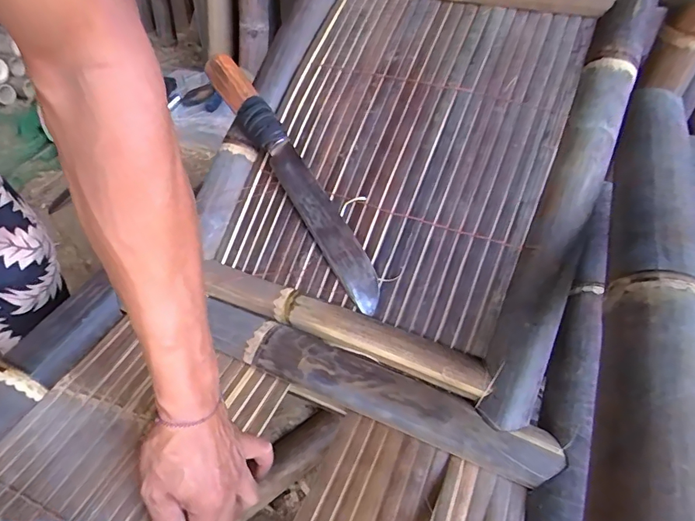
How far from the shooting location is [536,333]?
1.329 feet

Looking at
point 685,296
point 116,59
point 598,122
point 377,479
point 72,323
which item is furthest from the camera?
point 72,323

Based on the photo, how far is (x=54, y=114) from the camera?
24.5cm

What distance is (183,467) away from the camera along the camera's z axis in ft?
1.060

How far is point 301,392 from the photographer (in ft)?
1.446

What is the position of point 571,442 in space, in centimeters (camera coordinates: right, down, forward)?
(19.1, 15.6, 37.8)

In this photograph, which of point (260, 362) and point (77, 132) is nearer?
point (77, 132)

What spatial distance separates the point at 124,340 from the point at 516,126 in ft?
1.568

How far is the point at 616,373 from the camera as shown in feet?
0.880

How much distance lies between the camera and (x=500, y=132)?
46.3 cm

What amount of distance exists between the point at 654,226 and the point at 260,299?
14.45 inches

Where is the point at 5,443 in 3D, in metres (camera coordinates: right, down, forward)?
(-0.310, 0.166, 0.402)

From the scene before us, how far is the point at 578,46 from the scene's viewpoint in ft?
1.520

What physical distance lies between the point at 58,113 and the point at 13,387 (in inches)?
12.31

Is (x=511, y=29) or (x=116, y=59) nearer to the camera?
(x=116, y=59)

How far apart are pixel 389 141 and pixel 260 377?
0.941 ft

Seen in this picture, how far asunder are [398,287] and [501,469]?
0.613ft

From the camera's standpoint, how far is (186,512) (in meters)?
0.338

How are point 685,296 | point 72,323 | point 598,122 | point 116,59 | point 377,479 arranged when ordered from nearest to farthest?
point 116,59 → point 685,296 → point 377,479 → point 598,122 → point 72,323

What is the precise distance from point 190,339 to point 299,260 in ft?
0.617

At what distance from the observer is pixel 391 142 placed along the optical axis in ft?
1.597

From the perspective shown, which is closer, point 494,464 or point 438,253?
point 494,464

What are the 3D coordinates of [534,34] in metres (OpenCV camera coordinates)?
(0.203, -0.246, 0.481)
